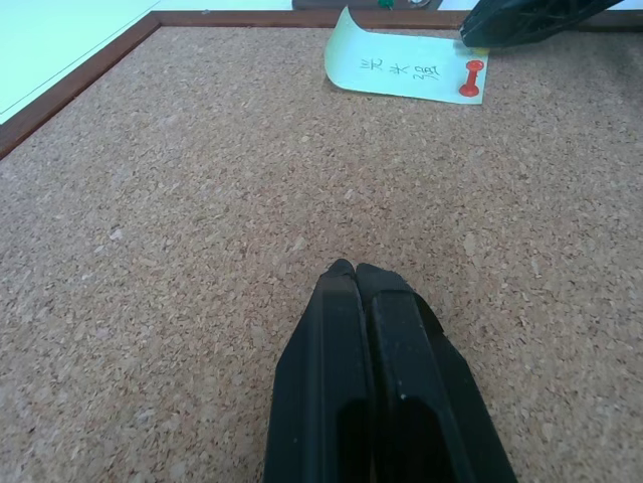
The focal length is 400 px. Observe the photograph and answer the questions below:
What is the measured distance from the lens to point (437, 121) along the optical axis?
0.495 ft

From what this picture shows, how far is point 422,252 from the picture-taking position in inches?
4.42

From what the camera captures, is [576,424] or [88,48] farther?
[88,48]

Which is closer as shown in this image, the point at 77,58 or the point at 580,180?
the point at 580,180

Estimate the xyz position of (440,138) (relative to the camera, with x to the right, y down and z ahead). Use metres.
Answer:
(0.044, -0.040, 0.144)

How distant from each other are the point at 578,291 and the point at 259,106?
0.452 feet

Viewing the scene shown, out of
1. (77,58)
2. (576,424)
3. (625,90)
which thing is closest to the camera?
(576,424)

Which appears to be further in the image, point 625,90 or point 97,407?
point 625,90

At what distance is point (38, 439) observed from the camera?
8.9 centimetres

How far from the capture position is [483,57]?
0.579ft

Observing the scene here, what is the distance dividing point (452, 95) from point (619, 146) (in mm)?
62

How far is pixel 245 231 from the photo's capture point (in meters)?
0.12

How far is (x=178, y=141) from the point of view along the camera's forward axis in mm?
159

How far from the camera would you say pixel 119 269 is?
0.390ft

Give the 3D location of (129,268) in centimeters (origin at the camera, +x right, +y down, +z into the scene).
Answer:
(-5.9, 0.6, 11.9)

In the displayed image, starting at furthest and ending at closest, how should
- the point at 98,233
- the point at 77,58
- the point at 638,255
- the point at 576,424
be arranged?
the point at 77,58 → the point at 98,233 → the point at 638,255 → the point at 576,424

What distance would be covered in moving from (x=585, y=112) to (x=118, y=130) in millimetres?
190

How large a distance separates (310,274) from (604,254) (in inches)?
3.18

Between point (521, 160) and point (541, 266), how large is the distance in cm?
4.5

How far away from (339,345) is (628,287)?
0.274 ft

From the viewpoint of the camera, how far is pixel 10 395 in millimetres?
97

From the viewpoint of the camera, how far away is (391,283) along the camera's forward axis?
85mm

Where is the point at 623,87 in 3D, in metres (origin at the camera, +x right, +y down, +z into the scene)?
(0.119, -0.064, 0.152)
